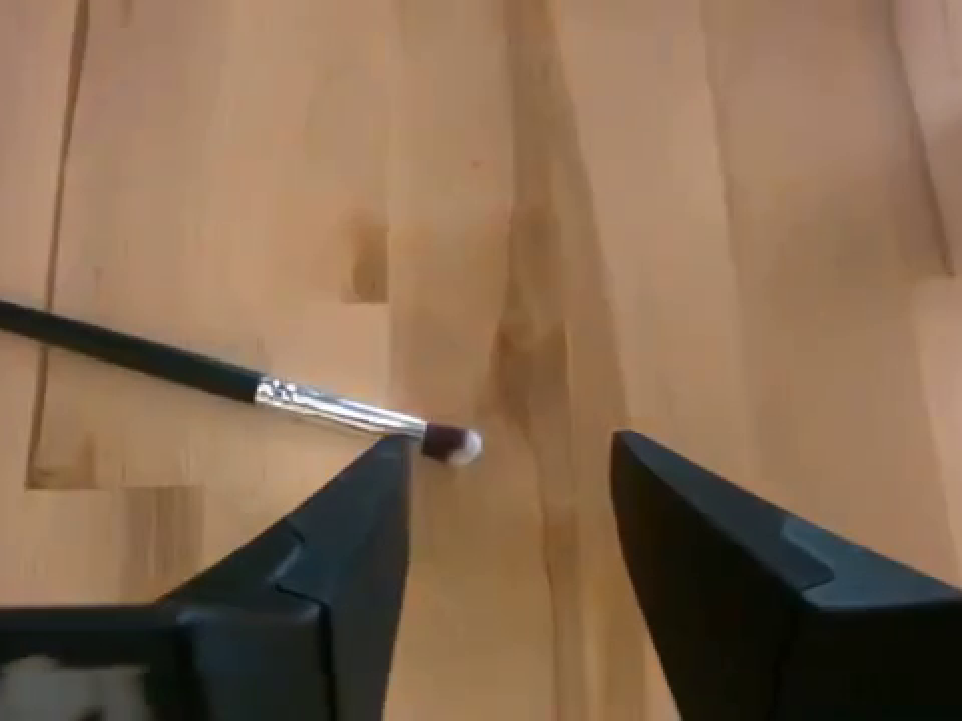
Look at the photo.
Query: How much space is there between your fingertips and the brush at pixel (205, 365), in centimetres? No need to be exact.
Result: Roughly 9 centimetres
